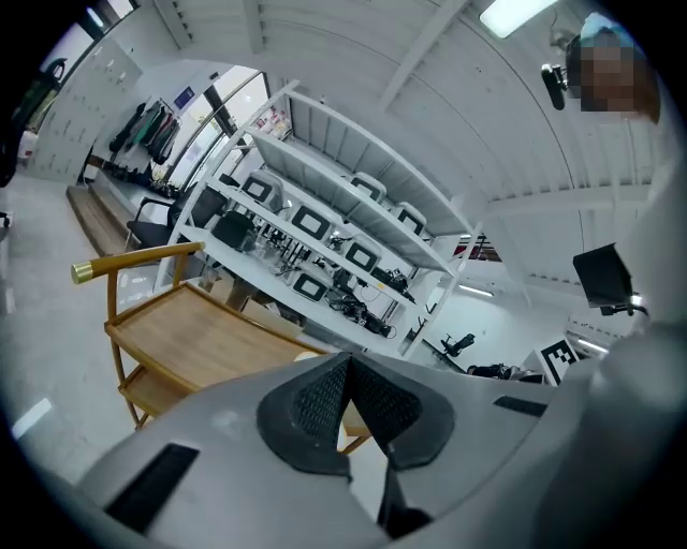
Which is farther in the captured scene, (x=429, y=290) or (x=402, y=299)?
(x=429, y=290)

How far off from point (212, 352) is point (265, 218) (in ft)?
2.609

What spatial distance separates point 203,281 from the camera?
1147 millimetres

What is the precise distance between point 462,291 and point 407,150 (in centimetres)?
499.8

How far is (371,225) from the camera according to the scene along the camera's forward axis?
141.7 cm

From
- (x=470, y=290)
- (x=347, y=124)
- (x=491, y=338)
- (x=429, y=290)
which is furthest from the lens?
(x=470, y=290)

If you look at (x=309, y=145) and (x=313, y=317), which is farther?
(x=309, y=145)

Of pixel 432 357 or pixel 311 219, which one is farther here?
pixel 432 357

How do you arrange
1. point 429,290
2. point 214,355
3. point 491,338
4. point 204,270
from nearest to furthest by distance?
1. point 214,355
2. point 204,270
3. point 429,290
4. point 491,338

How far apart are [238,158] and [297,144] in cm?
536.8

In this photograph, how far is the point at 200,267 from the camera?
1.268 meters

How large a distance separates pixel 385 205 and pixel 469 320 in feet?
15.219

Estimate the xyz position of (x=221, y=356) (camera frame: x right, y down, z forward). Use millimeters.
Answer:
(-281, 185, 288)

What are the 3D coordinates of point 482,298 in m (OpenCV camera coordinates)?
(4.129, 0.750, 4.094)

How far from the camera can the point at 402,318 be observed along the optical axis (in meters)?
1.642

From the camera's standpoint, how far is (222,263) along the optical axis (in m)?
0.860

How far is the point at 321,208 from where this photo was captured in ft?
3.386

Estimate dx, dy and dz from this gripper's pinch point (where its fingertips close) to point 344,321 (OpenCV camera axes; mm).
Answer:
(-33, 326, 1165)

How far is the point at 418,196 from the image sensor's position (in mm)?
1291

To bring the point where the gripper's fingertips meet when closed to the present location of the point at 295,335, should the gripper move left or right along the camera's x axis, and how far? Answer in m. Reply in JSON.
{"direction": "left", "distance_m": 0.351}

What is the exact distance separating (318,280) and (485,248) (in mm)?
5016

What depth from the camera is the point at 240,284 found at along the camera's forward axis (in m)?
0.998

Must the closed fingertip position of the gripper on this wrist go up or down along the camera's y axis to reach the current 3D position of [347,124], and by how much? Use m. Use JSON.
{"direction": "up", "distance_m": 1.086}

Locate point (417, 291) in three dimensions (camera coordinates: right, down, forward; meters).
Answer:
(0.746, 0.182, 1.650)

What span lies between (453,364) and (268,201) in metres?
5.423

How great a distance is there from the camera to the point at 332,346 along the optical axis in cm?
168.3

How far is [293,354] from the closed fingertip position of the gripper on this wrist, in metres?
0.428
